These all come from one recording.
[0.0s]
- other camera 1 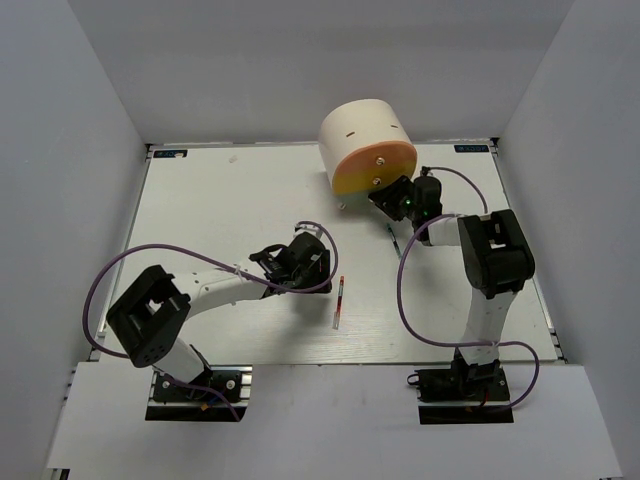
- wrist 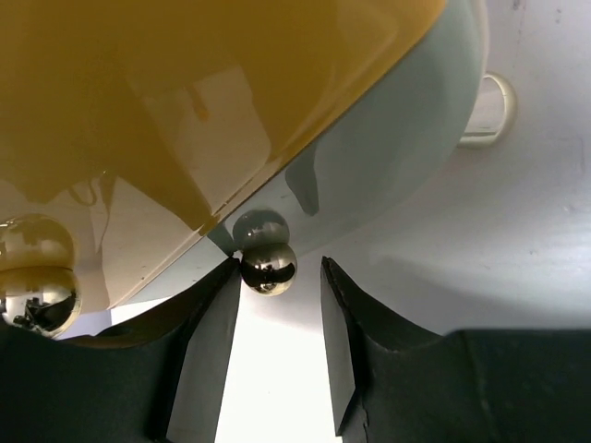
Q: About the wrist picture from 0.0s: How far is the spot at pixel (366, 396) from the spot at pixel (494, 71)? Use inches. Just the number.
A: 4.9
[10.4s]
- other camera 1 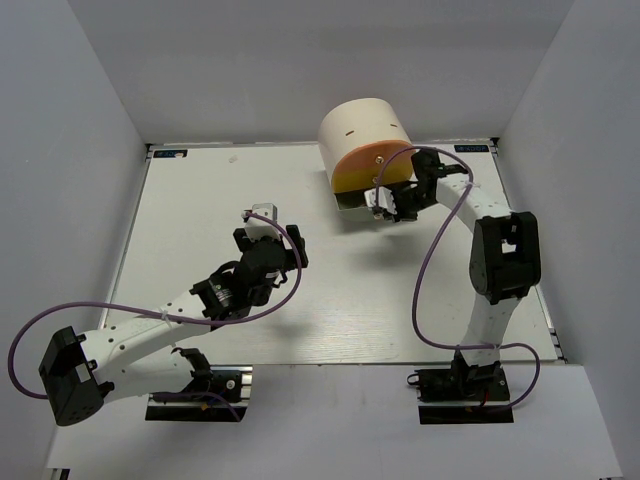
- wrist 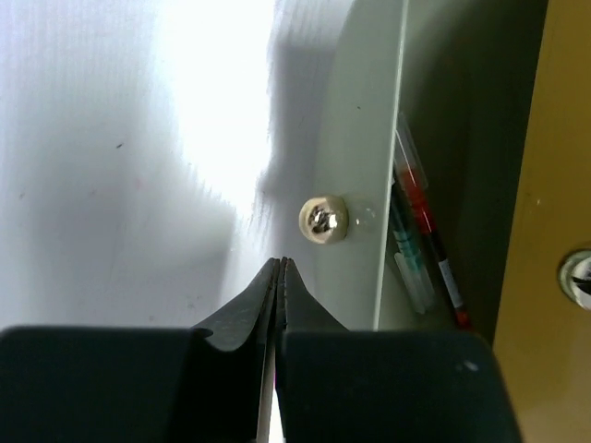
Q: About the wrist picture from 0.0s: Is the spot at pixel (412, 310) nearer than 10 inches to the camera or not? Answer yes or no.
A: yes
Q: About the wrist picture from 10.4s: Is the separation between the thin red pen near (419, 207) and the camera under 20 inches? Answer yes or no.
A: yes
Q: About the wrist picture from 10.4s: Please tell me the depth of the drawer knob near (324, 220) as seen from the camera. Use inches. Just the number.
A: 6.0
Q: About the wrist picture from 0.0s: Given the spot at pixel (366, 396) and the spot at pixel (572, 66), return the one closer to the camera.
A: spot at pixel (366, 396)
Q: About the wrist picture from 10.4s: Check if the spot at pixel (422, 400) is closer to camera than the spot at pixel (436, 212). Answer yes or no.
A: yes
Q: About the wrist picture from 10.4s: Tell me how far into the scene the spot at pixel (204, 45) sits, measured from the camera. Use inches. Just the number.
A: 7.1
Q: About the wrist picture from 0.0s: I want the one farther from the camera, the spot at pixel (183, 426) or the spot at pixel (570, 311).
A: spot at pixel (570, 311)
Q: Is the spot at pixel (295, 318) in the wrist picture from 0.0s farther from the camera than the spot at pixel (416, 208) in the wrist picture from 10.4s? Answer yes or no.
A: yes
